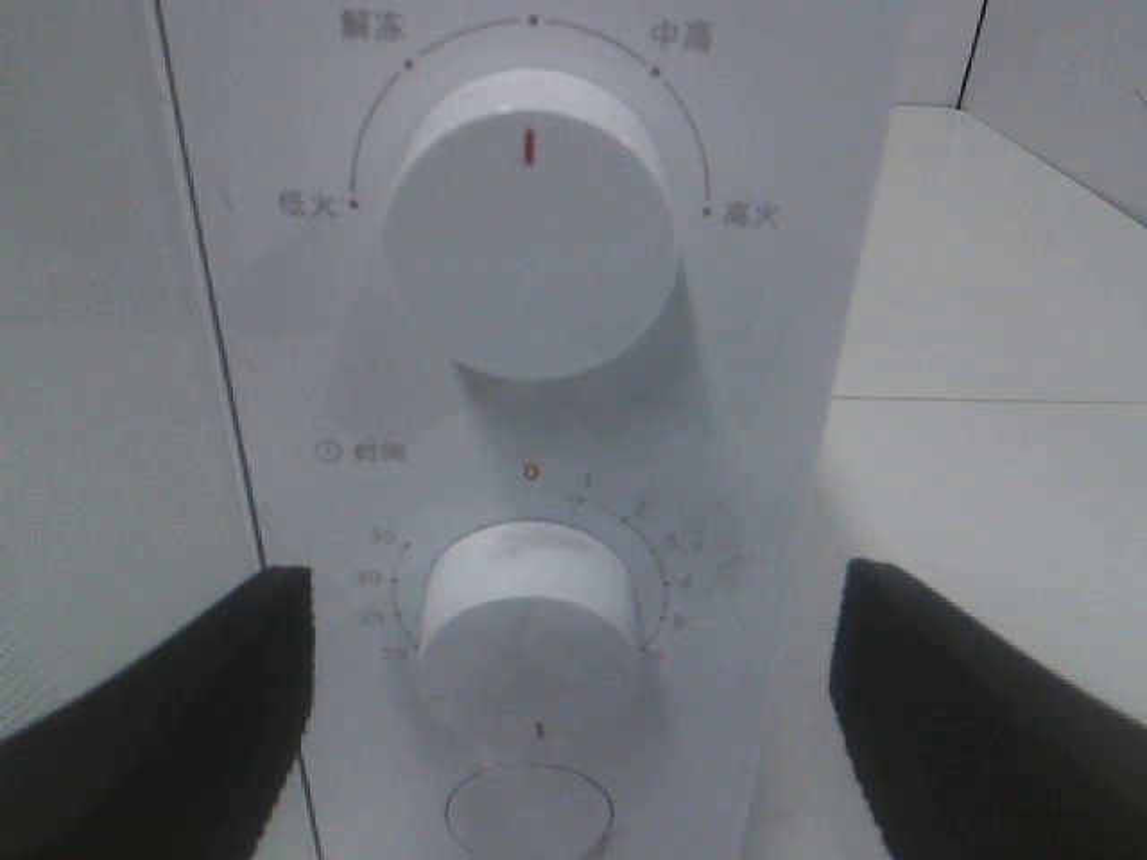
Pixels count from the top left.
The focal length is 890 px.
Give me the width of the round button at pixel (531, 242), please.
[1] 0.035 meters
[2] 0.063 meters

[1]

